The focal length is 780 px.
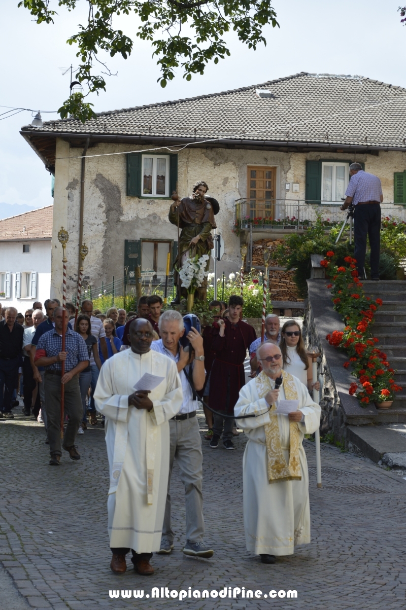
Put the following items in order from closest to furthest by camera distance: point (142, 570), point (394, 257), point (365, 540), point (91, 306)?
1. point (142, 570)
2. point (365, 540)
3. point (91, 306)
4. point (394, 257)

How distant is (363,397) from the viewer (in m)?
10.8

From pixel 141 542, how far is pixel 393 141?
27744mm

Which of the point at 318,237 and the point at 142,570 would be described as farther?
the point at 318,237

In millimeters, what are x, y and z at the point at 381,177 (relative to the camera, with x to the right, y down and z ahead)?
(7126, -5089, 31141)

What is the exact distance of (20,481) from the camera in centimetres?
850

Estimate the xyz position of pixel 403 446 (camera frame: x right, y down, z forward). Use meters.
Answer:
(2.49, 1.77, 9.70)

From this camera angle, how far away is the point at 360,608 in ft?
15.7

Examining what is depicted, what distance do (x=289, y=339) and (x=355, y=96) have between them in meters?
30.4

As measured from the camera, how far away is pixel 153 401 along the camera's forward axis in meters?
5.39

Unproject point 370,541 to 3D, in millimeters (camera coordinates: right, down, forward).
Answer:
(1367, 1927, 6352)

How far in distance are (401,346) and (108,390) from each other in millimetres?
7866

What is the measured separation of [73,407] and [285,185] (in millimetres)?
22084

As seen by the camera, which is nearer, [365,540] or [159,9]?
[365,540]

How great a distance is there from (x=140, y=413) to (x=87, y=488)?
3.16 m

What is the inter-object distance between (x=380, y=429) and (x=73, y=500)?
4.68 m

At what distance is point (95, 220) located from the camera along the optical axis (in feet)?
96.4

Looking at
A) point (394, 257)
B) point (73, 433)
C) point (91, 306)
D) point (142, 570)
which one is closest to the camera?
point (142, 570)

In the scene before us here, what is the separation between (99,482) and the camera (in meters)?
8.49

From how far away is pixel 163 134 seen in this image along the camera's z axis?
95.5ft

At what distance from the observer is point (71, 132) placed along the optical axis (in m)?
28.5

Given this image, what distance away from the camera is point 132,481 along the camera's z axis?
528cm

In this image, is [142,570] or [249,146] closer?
[142,570]
